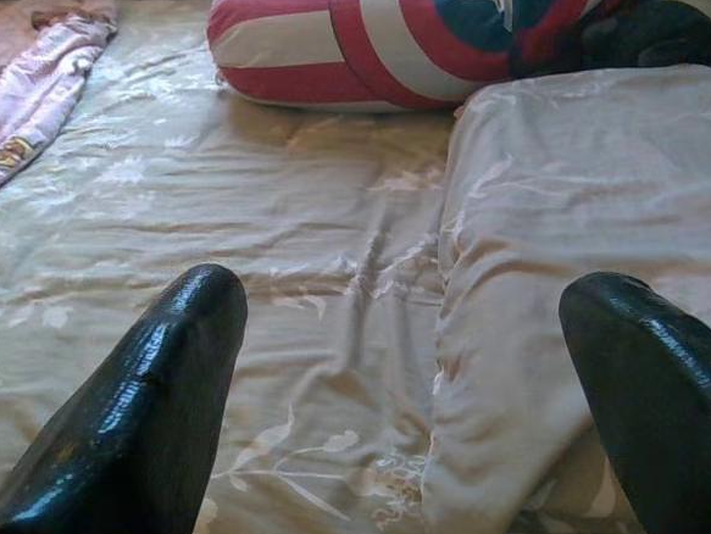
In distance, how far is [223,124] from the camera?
84.9 cm

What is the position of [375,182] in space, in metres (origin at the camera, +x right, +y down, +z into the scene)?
(0.028, -0.120, 0.705)

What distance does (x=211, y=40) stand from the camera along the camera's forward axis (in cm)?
83.2

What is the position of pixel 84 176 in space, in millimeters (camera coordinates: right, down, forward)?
(-402, -135, 744)

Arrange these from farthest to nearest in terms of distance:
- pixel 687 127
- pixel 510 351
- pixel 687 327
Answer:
1. pixel 687 127
2. pixel 510 351
3. pixel 687 327

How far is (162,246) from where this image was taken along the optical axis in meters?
0.61

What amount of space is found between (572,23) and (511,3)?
0.315 ft

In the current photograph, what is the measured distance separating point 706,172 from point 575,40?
1.174ft

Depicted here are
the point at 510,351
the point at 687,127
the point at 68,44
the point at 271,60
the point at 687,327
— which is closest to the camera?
the point at 687,327

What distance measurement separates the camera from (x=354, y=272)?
1.830 feet

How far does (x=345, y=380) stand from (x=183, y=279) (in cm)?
37.1

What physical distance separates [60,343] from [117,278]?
97 mm

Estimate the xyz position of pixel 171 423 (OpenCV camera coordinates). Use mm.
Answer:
(-25, 21, 67)

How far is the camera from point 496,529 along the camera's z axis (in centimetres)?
27.9

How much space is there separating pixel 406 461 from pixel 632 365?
0.34 metres

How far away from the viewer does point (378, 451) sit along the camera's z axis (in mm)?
398

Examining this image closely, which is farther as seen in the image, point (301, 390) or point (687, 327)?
point (301, 390)

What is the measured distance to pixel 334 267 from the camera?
22.33 inches

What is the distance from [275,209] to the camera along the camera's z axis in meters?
0.66

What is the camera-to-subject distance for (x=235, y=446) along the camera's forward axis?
15.92 inches

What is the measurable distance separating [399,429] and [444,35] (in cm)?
56.5

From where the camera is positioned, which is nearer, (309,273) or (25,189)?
(309,273)

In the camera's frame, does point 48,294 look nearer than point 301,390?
No
